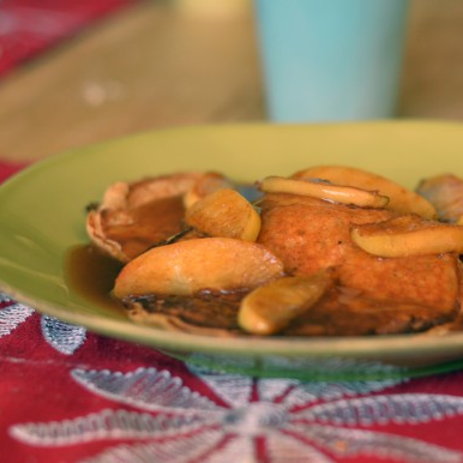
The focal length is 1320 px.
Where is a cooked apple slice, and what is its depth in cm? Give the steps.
Pixel: (198, 268)
Edges: (118, 276), (280, 260)
Size in pixels = sqrt((280 - 118)^2 + (276 - 260)^2) = 163 px
Physical size: about 5.9 cm
Distance from the camera = focal length * physical size / size in pixels = 1320 * 5.9 / 163 = 47.8 cm
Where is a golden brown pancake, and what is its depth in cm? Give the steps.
Pixel: (361, 271)
Edges: (263, 218), (457, 319)
Size in pixels = sqrt((457 - 263)^2 + (319 - 218)^2) = 219 px
Physical size: about 8.0 cm
Distance from the camera = focal length * physical size / size in pixels = 1320 * 8.0 / 219 = 48.2 cm
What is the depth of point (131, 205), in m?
0.58
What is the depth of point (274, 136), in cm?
63.5
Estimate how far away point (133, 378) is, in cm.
46.4
